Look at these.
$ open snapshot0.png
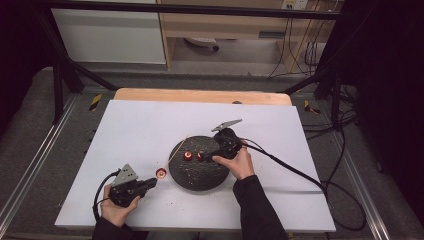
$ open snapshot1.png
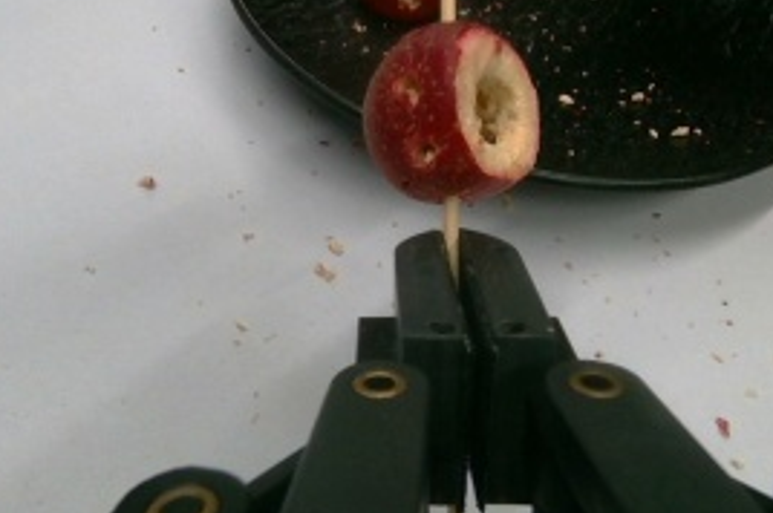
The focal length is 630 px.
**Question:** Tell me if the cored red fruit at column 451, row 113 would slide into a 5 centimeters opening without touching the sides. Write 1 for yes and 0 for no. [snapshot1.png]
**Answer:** 1

